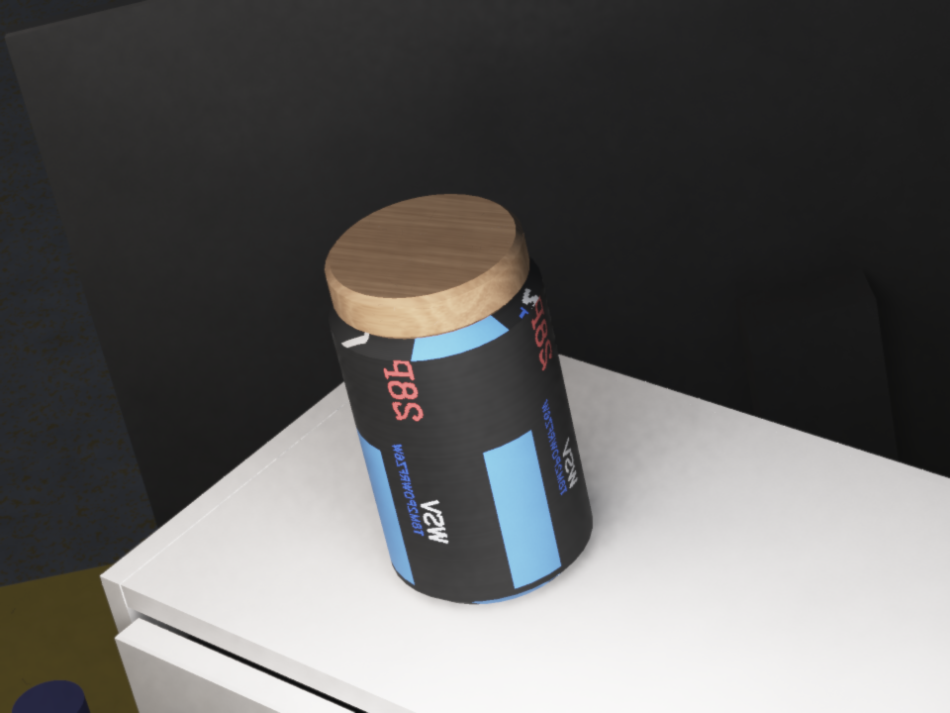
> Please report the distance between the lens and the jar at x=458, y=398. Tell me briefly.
The jar at x=458, y=398 sits 92.1 centimetres from the camera.
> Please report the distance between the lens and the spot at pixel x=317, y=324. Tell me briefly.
The spot at pixel x=317, y=324 sits 124.3 centimetres from the camera.
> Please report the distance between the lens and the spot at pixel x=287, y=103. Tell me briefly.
The spot at pixel x=287, y=103 sits 118.7 centimetres from the camera.
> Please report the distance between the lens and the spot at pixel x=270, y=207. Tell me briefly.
The spot at pixel x=270, y=207 sits 121.1 centimetres from the camera.
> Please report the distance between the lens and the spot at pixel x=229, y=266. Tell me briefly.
The spot at pixel x=229, y=266 sits 122.3 centimetres from the camera.
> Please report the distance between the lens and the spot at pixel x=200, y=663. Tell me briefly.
The spot at pixel x=200, y=663 sits 99.5 centimetres from the camera.
